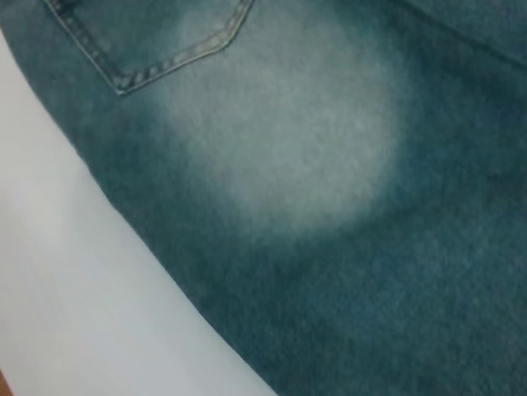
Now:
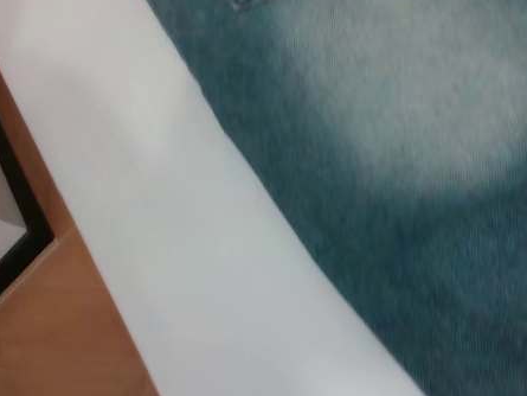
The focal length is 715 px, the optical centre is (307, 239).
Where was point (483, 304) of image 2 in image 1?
[359, 329]
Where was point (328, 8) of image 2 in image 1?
[203, 84]
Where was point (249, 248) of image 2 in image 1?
[139, 314]
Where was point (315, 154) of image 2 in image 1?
[197, 215]
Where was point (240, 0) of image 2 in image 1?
[124, 87]
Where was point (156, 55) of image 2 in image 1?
[49, 147]
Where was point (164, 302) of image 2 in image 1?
[56, 382]
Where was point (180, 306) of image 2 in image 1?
[73, 383]
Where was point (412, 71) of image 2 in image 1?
[281, 129]
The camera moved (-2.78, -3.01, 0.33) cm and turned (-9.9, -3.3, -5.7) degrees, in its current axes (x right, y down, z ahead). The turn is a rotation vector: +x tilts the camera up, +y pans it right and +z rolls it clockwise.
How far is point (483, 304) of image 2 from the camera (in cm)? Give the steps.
In image 1: (359, 329)
Lens distortion: small
With the camera's turn undone = (359, 329) rotated by (9.9, 3.3, 5.7) degrees = (397, 212)
Disparity in y = 212 - 304 = -92 px
Pixels from centre = 212 - 239 = -27 px
Depth = (focal length × move down - pixels from centre × move ahead) / disparity = (715 × (-3.01) - (-27) × 0.33) / (-92) = (-2152.15 - (-8.91)) / (-92) = -2143.24 / (-92) = 23.3 cm
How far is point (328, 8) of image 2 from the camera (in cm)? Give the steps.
In image 1: (203, 84)
Lens distortion: small
With the camera's turn undone = (203, 84) rotated by (9.9, 3.3, 5.7) degrees = (263, -58)
Disparity in y = -58 - 8 = -66 px
Pixels from centre = -58 - 239 = -297 px
Depth = (focal length × move down - pixels from centre × move ahead) / disparity = (715 × (-3.01) - (-297) × 0.33) / (-66) = (-2152.15 - (-98.01)) / (-66) = -2054.14 / (-66) = 31.1 cm
